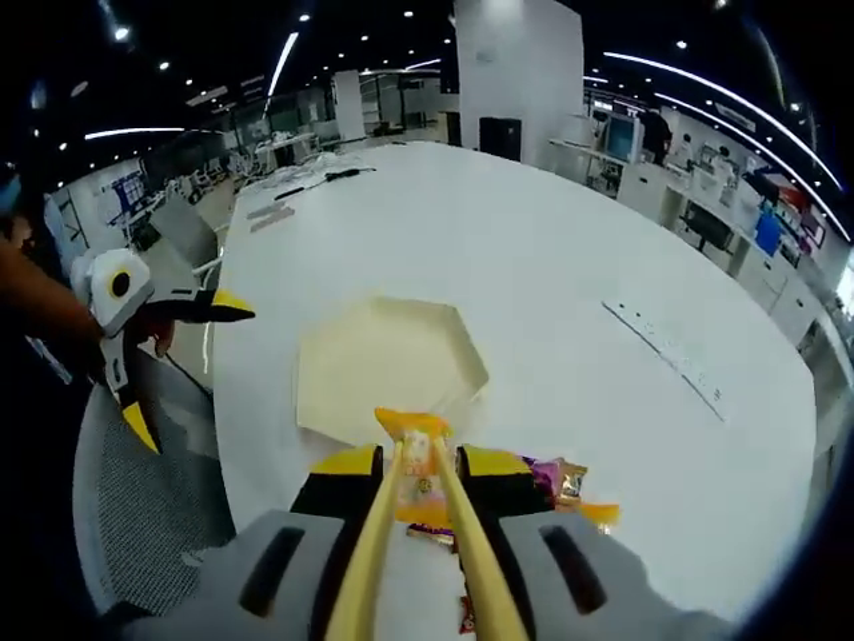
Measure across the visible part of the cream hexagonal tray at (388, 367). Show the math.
Real size ≈ 20.3 cm
Opposite edges: (293, 381), (479, 356)
Size in pixels = √((479 - 293)² + (381 - 356)²) = 188 px
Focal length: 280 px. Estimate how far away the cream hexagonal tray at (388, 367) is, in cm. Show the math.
Depth = focal length · real size / size in pixels = 280 · 20.3 / 188 = 30.2 cm
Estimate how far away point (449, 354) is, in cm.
32.8
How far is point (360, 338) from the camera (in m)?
0.356
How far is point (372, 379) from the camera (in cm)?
31.1
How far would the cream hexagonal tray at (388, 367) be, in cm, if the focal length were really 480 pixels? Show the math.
Depth = focal length · real size / size in pixels = 480 · 20.3 / 188 = 51.8 cm
